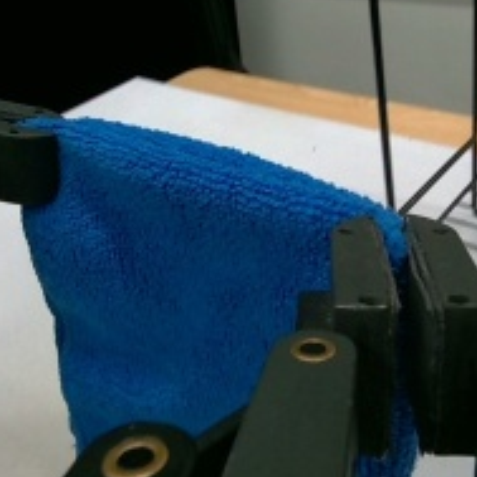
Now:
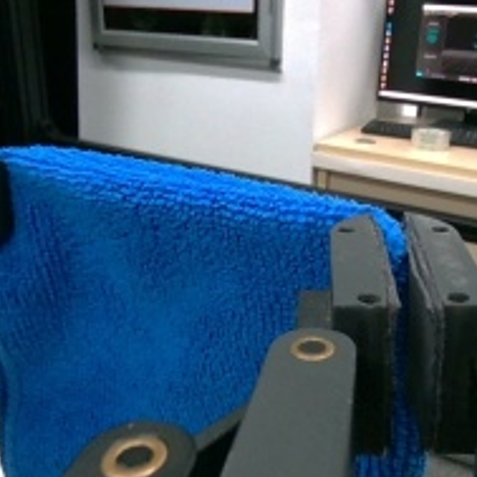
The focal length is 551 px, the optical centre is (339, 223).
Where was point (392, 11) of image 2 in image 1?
out of view
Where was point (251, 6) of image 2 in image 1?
out of view
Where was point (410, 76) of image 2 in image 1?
out of view
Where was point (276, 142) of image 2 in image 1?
out of view
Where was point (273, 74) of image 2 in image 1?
out of view
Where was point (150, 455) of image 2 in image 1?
on the gripper
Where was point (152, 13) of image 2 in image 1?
out of view
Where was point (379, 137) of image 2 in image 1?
out of view
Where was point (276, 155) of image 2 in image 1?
out of view
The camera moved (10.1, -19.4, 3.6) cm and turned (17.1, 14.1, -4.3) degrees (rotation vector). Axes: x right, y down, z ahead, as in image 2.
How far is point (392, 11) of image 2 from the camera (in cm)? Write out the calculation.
Same point in image 1: out of view, so can't triangulate
Estimated depth ≈ 166.9 cm
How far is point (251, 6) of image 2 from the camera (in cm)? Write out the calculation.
Same point in image 1: out of view, so can't triangulate
Estimated depth ≈ 137.7 cm
